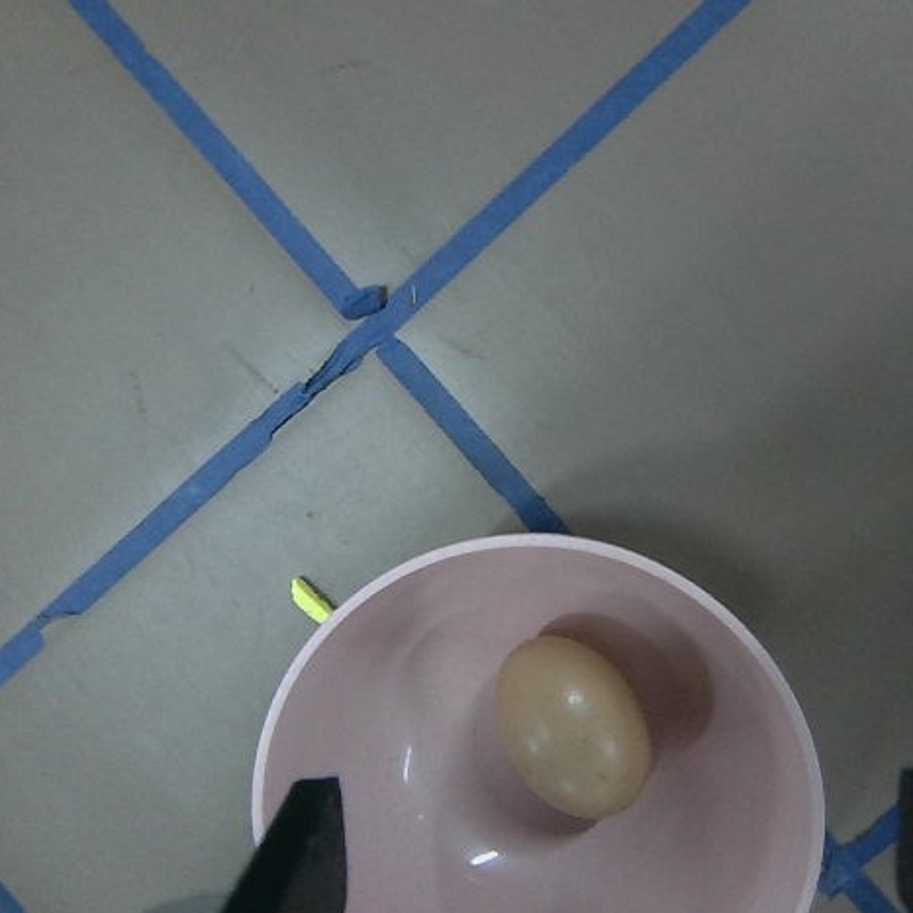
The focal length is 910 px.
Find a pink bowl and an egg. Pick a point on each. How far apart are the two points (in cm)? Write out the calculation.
Pink bowl: at (457, 857), depth ≈ 28.3 cm
Egg: at (571, 725), depth ≈ 25.4 cm
Gap across the image ≈ 6.0 cm
Depth gap = 28.3 − 25.4 = 2.9 cm
Straight-line distance = √(gap across the image² + depth gap²) = √(6.0² + 2.9²) = 6.7 cm
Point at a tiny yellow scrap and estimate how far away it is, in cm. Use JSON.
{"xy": [306, 596], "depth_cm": 28.9}
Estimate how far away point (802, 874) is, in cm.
23.0
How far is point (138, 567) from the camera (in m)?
0.291
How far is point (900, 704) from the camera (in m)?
0.283
